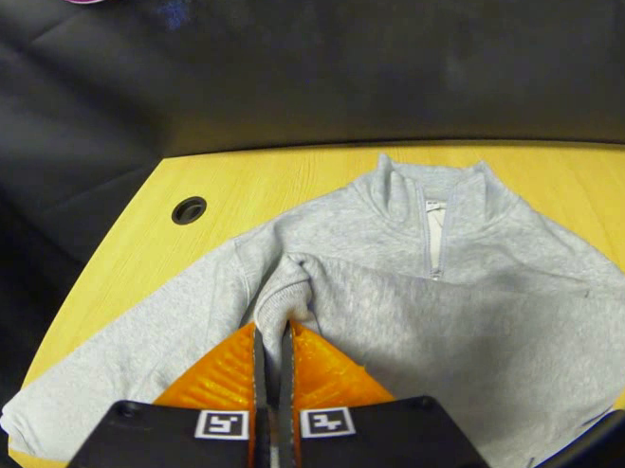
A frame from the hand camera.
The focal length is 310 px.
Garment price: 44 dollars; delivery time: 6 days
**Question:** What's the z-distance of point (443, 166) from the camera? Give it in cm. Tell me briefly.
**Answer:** 35.0 centimeters, roughly.

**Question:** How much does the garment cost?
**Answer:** 44 dollars

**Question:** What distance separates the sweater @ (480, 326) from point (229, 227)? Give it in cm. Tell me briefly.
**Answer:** My estimate is 30.4 centimeters.

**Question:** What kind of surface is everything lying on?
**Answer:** A light wooden tabletop

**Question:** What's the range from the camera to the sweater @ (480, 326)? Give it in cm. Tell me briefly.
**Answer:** That's 19.3 centimeters.

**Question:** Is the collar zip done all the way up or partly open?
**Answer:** Partly open

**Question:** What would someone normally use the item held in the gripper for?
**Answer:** Wearing on the upper body

